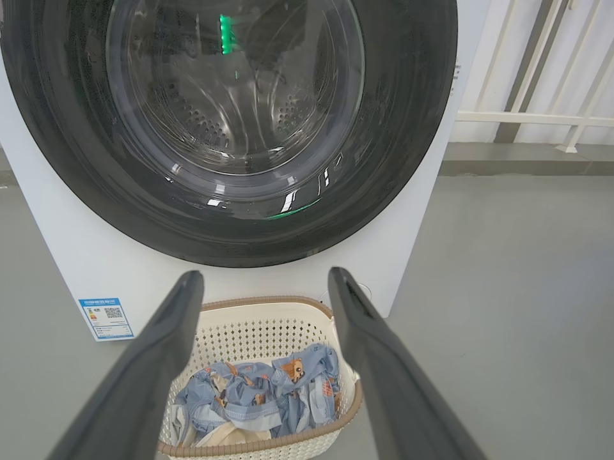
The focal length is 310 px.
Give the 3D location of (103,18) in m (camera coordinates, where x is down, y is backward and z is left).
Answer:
(-0.215, -0.292, 0.205)

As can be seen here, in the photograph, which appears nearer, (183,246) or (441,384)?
(183,246)

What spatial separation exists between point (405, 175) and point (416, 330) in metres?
0.375

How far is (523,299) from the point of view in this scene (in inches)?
29.80

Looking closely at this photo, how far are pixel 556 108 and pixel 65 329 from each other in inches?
71.65

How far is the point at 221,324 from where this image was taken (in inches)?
20.83

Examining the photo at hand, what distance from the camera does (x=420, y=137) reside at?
392mm

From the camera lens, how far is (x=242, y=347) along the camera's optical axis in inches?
22.06

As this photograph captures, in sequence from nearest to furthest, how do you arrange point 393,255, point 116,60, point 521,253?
point 116,60 < point 393,255 < point 521,253

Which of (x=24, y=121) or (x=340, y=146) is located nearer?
(x=24, y=121)

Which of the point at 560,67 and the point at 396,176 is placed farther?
the point at 560,67

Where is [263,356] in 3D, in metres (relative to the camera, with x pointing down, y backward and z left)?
(0.231, -0.577, 0.078)

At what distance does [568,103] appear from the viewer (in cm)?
135.1

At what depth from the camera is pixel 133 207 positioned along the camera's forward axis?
0.385 m

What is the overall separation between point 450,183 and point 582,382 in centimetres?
79.0

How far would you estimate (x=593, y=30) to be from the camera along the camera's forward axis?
1183 millimetres

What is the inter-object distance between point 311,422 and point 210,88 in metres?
0.478

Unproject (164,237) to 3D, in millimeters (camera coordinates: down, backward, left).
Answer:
(11, -415, 192)

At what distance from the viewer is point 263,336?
0.560 metres

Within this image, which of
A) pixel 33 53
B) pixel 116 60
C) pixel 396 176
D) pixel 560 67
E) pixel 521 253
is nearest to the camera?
pixel 33 53

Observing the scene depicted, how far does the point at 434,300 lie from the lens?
73.5 centimetres

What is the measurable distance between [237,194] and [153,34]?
0.220 metres

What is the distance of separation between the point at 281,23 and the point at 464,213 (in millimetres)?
905
